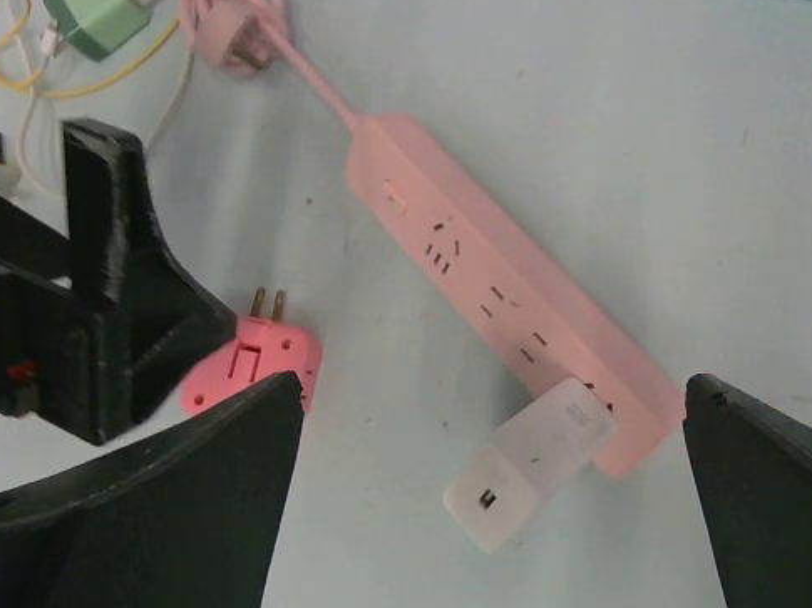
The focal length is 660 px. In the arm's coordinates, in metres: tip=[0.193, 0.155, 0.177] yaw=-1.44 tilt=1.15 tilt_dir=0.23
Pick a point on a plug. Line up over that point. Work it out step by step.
Plug: pixel (558, 434)
Spot straight below the gripper: (555, 427)
Gap right in the picture ≈ 0.001 m
Gap up in the picture ≈ -0.002 m
Picture right, in the arm's axes = (cos(yaw), sin(yaw)) = (cos(-1.44), sin(-1.44)) = (0.130, -0.991)
Picture up, in the arm's axes = (-sin(yaw), cos(yaw)) = (0.991, 0.130)
Move = gap right · picture right + gap up · picture up = 0.001 · (0.130, -0.991) + (-0.002) · (0.991, 0.130) = (-0.002, -0.001) m
Target = tip + move = (0.193, 0.155) + (-0.002, -0.001) = (0.191, 0.154) m
Distance to move = √((-0.002)² + (-0.001)²) = 0.002 m
Lined up already (within 0.02 m)? 0.002 < 0.02, so yes
